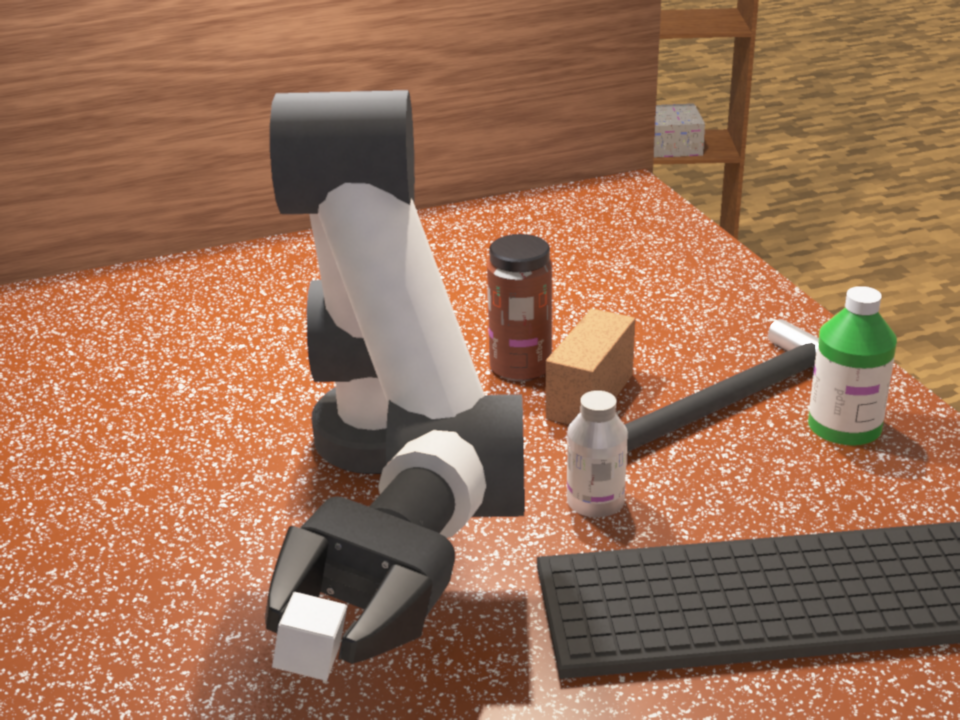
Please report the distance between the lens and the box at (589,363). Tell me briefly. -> About 121.5 cm from the camera.
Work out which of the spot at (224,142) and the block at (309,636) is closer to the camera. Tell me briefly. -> Closer: the block at (309,636)
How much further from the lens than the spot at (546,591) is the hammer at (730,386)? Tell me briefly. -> It's 23.4 cm deeper.
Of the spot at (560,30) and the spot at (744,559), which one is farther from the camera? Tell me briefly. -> It's the spot at (560,30).
